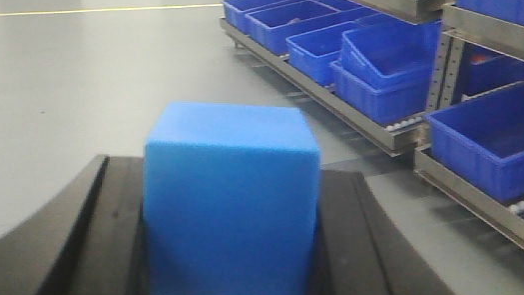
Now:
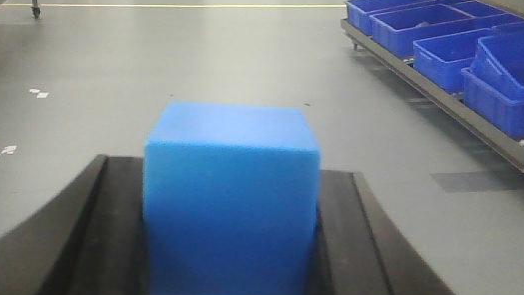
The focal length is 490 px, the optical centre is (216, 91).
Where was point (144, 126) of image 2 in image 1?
[12, 151]
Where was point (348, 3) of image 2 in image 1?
[224, 2]
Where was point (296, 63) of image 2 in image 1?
[178, 66]
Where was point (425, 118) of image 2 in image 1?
[303, 111]
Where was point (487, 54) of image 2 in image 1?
[351, 47]
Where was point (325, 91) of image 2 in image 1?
[208, 93]
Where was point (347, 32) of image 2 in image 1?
[227, 31]
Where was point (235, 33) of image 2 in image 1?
[113, 39]
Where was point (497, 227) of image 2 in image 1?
hidden
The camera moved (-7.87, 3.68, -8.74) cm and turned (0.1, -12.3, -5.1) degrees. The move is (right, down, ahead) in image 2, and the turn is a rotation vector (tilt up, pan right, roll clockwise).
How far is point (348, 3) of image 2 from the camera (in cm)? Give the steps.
In image 1: (224, 2)
Lens distortion: small
Without the rotation = (224, 2) rotated by (-0.1, 12.3, 5.1) degrees = (339, 6)
Disparity in x = 339 − 348 = -9 px, too small to triangulate
Estimated depth ≈ 315.0 cm
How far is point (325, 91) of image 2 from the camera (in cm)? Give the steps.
In image 1: (208, 93)
Lens distortion: small
Without the rotation = (208, 93) rotated by (-0.1, 12.3, 5.1) degrees = (314, 98)
Disparity in x = 314 − 325 = -11 px
Pixels from centre = 314 − 216 = 98 px
Depth = (focal length × move right − pixels from centre × move ahead) ÷ disparity = (490 × (-7.87) − 98 × (-8.74)) ÷ (-11) = (-3856.3 − (-856.52)) ÷ (-11) = -2999.78 ÷ (-11) = 272.7 cm
